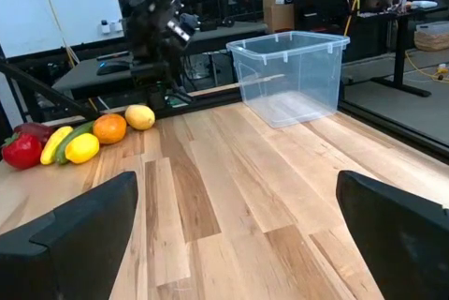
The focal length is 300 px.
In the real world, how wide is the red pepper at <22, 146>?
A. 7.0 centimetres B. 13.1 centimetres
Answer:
A
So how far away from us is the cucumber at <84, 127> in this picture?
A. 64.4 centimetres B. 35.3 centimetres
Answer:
A
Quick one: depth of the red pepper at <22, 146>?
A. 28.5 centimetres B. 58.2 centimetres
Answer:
B
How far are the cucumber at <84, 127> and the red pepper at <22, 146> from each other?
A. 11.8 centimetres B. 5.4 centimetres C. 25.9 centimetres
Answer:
A
